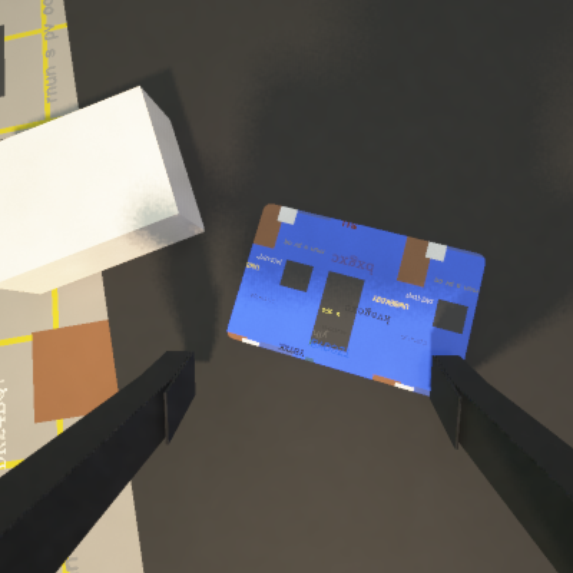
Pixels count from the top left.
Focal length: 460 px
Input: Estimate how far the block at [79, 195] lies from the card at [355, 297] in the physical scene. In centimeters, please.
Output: It's about 10.5 centimetres.
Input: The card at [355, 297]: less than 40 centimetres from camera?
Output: Yes.
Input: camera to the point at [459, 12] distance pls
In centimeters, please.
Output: The depth is 17.7 centimetres.
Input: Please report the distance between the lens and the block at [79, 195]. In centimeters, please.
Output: 16.5 centimetres or so.
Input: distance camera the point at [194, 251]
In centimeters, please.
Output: I'd estimate 18.4 centimetres.
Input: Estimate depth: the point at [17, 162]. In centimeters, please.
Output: 17.0 centimetres.
